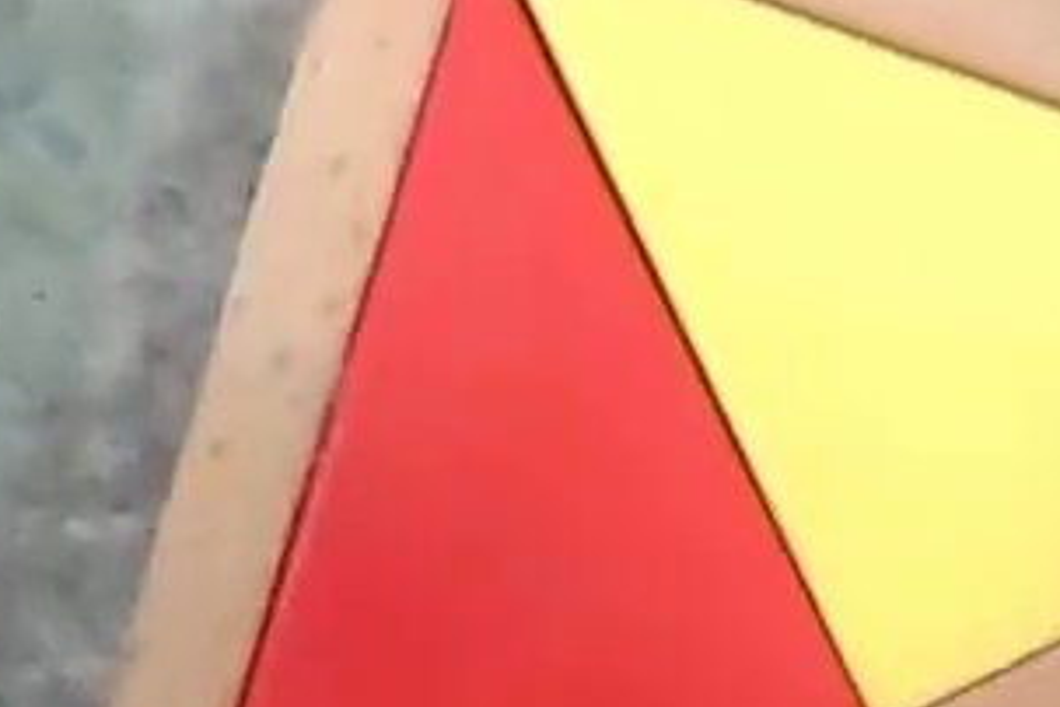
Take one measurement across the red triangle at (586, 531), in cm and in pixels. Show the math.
Actual size ≈ 4.2 cm
Opposite edges: (321, 450), (809, 599)
Size in the image = √((809 − 321)² + (599 − 450)²) = 510 px
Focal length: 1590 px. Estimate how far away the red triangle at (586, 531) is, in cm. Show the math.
Distance = focal length × actual size ÷ size in the image = 1590 × 4.2 ÷ 510 = 13.1 cm
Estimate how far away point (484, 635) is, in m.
0.13
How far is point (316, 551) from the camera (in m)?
0.13
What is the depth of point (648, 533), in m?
0.13
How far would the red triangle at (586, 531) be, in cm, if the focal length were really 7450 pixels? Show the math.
Distance = focal length × actual size ÷ size in the image = 7450 × 4.2 ÷ 510 = 61.4 cm
